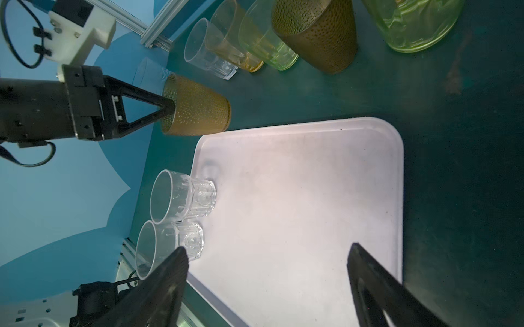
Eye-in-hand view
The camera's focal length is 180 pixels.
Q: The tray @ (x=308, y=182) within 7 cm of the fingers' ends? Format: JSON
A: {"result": false}
